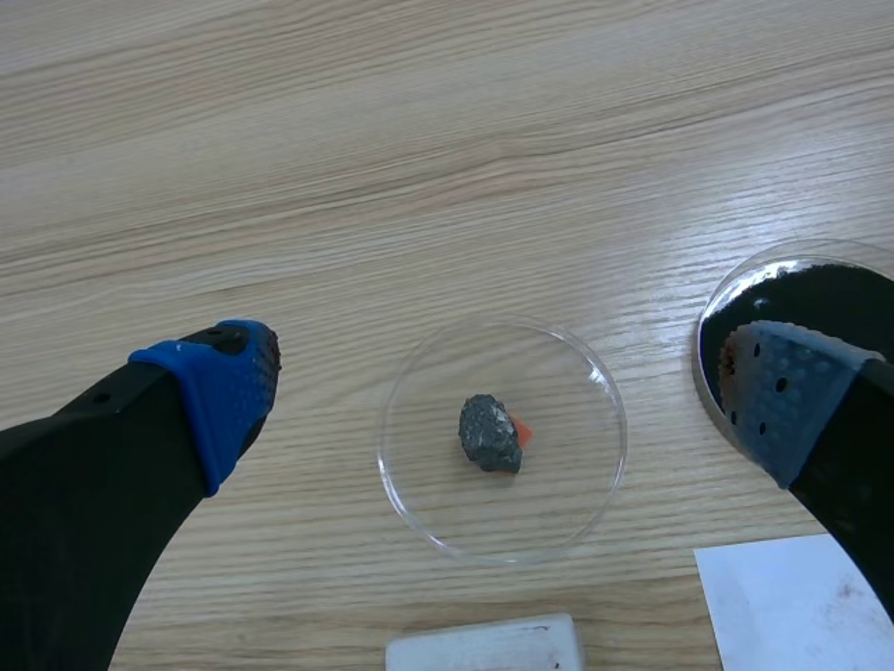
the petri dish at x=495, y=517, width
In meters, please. 0.093 m
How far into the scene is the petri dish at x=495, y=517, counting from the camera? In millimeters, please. 199 mm
